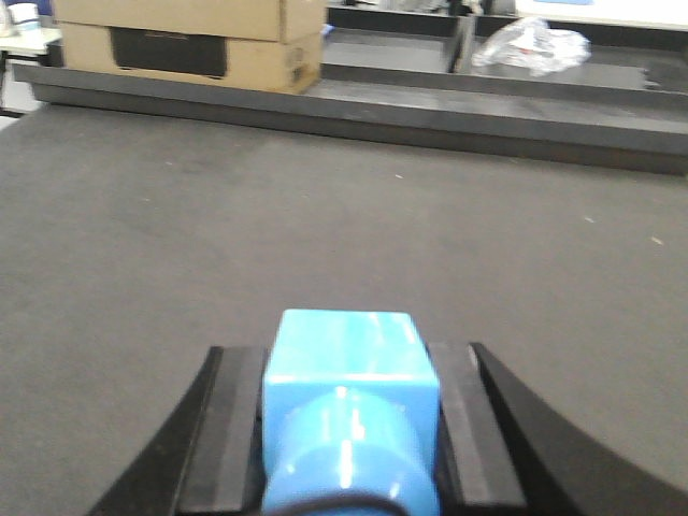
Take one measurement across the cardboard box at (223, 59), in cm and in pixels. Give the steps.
Actual size ≈ 50.6 cm
Edges: (65, 53), (319, 63)
Size in the image = √((319 - 65)² + (63 - 53)²) = 254 px
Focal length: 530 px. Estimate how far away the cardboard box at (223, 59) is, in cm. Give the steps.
Depth = focal length · actual size / size in the image = 530 · 50.6 / 254 = 105.6 cm
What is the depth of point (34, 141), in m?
1.00
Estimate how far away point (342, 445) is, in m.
0.08
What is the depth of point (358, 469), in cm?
7.8
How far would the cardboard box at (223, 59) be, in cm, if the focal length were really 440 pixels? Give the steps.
Depth = focal length · actual size / size in the image = 440 · 50.6 / 254 = 87.7 cm
